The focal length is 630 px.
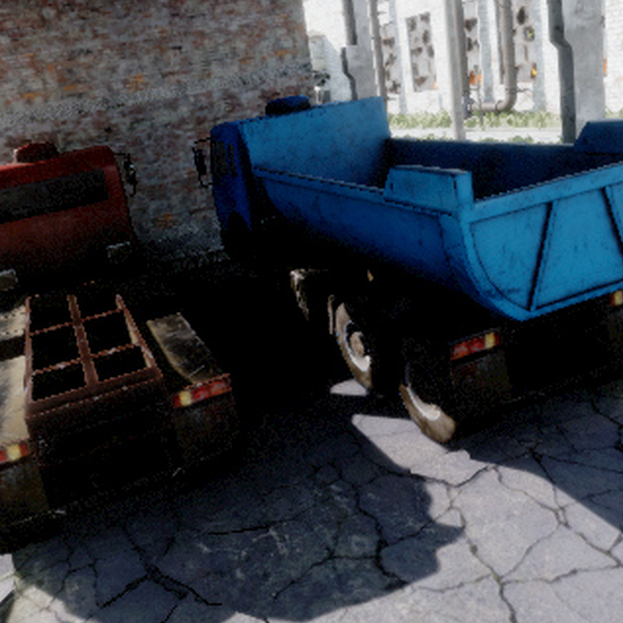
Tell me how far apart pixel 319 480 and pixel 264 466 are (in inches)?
29.2

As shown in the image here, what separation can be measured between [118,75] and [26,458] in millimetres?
10967

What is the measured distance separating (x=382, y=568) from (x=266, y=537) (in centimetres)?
119

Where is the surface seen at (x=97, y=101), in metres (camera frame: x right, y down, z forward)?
(-5.19, -5.08, 14.17)

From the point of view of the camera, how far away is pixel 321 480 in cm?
737

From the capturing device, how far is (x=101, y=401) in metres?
6.23

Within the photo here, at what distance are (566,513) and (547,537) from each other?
398mm

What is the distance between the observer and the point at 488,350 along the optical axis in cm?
704

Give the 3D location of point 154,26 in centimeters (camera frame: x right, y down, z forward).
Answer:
(-384, -692, 1424)

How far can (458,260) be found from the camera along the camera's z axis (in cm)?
622

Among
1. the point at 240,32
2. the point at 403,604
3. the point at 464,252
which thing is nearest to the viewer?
the point at 403,604

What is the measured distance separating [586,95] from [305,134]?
4.55 meters

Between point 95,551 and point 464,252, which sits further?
point 95,551

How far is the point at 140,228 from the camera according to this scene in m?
15.5

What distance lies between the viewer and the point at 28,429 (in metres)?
6.00

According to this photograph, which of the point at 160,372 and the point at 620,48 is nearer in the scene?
the point at 160,372

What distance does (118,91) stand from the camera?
1432cm

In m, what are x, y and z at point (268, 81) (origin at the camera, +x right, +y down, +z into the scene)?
(-1.18, -6.03, 15.81)

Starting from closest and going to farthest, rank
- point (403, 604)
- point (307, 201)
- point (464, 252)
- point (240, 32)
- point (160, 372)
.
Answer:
1. point (403, 604)
2. point (464, 252)
3. point (160, 372)
4. point (307, 201)
5. point (240, 32)

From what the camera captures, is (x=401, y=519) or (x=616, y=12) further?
(x=616, y=12)

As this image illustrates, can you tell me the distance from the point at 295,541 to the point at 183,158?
11289 mm

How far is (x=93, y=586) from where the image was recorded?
6207 millimetres

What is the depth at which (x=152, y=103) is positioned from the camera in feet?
48.3
